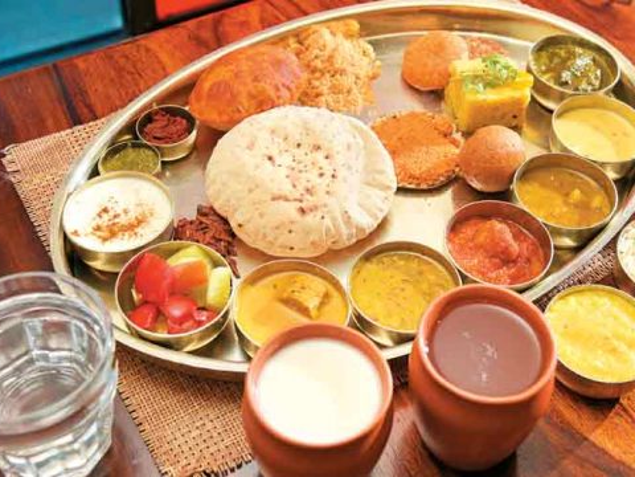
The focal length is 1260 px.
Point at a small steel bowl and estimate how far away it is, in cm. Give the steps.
Location: (164, 337)
Opposite edges: (127, 263), (213, 338)
Span in the image = √((213 - 127)² + (338 - 263)²) = 114 px
True span ≈ 7.3 cm
Depth = focal length × true span / span in the image = 1260 × 7.3 / 114 = 80.7 cm
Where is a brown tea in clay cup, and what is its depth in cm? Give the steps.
Location: (480, 375)
Opposite edges: (463, 469), (495, 286)
Span in the image = √((495 - 463)² + (469 - 286)²) = 186 px
True span ≈ 10.2 cm
Depth = focal length × true span / span in the image = 1260 × 10.2 / 186 = 69.1 cm
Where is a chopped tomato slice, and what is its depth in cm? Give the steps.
Location: (154, 278)
Opposite edges: (151, 253), (156, 304)
Span in the image = √((156 - 151)² + (304 - 253)²) = 51 px
True span ≈ 3.3 cm
Depth = focal length × true span / span in the image = 1260 × 3.3 / 51 = 81.5 cm
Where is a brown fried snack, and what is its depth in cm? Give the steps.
Location: (245, 85)
Opposite edges: (191, 109), (299, 64)
Span in the image = √((299 - 191)² + (109 - 64)²) = 117 px
True span ≈ 8.8 cm
Depth = focal length × true span / span in the image = 1260 × 8.8 / 117 = 94.8 cm
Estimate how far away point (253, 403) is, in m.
0.684
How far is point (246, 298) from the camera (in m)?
0.829
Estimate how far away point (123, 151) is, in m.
0.941
